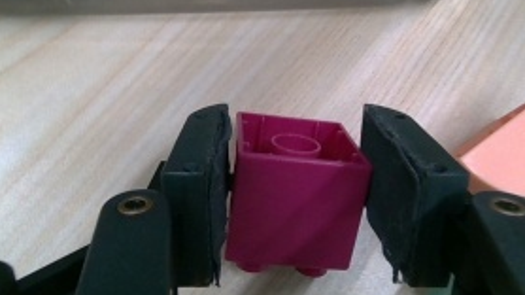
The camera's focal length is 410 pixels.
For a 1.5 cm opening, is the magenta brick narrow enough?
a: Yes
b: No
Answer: b: No
